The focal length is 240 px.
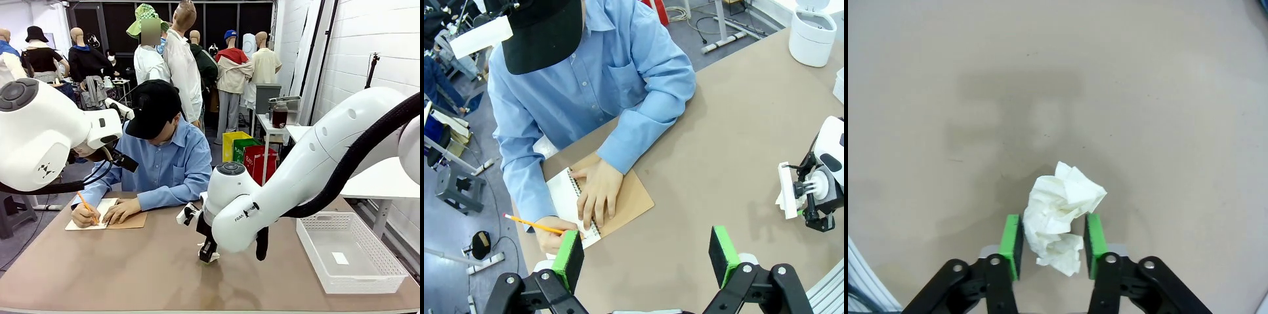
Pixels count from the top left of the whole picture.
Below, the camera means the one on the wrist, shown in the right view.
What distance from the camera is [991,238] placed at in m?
0.160

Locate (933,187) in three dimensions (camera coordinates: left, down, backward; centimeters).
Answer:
(8.6, 1.7, -14.8)

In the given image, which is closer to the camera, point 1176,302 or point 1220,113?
point 1176,302

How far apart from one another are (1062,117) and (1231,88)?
0.512 feet

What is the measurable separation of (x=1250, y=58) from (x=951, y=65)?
26.4 cm

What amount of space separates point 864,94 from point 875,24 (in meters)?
0.056

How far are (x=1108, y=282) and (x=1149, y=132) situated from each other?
11.3cm

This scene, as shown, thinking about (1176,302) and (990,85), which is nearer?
(1176,302)

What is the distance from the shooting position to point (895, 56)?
0.127 m

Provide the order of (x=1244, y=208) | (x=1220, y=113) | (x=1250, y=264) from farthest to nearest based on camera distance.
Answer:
(x=1250, y=264)
(x=1244, y=208)
(x=1220, y=113)

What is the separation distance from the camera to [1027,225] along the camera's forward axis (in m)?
0.131

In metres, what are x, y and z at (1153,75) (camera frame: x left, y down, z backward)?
(-0.069, -0.063, -0.154)

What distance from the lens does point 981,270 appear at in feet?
0.306

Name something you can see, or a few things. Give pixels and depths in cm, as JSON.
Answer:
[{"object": "crumpled paper", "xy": [1061, 209], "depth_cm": 12.7}, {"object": "table", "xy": [1144, 98], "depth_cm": 15.6}]

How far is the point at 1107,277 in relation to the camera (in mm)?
85

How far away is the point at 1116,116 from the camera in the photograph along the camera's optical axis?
155mm

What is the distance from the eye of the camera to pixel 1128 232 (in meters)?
0.173

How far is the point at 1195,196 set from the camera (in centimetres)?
17.7
